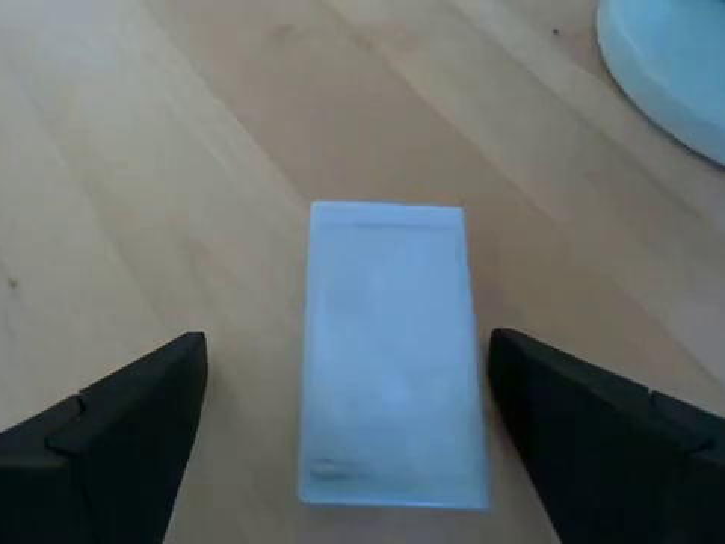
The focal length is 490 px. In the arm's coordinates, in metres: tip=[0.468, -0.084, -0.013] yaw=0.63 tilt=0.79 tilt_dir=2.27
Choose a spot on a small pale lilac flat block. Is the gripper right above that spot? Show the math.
Small pale lilac flat block: pixel (393, 351)
Spot straight below the gripper: (354, 352)
Offset right in the picture ≈ 0.007 m
Offset up in the picture ≈ -0.003 m
Picture right, in the arm's axes = (cos(yaw), sin(yaw)) = (cos(0.63), sin(0.63)) = (0.808, 0.589)
Picture up, in the arm's axes = (-sin(yaw), cos(yaw)) = (-0.589, 0.808)
Move = offset right · picture right + offset up · picture up = 0.007 · (0.808, 0.589) + (-0.003) · (-0.589, 0.808) = (0.007, 0.002) m
Target = tip + move = (0.468, -0.084) + (0.007, 0.002) = (0.475, -0.082) m
Distance to move = √(0.007² + 0.002²) = 0.007 m
Lined up (within 0.02 m)? 0.007 < 0.02, so yes
